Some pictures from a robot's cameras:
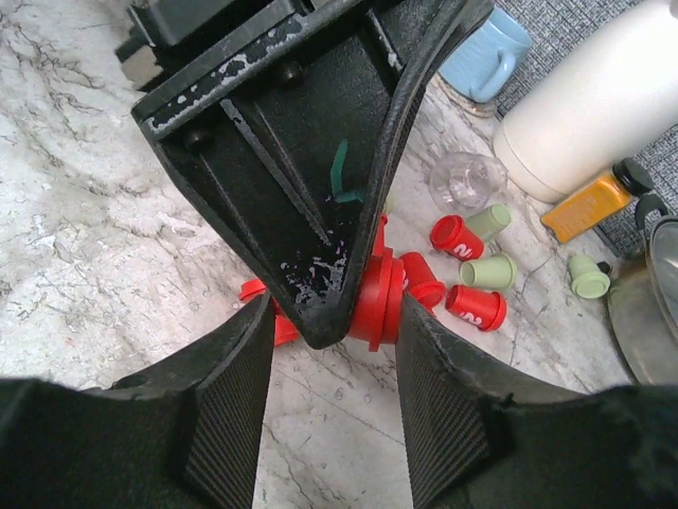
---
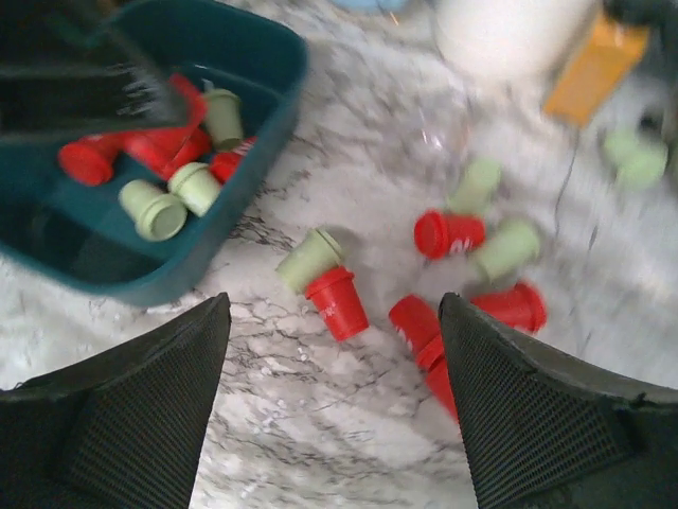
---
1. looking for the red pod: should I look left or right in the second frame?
right
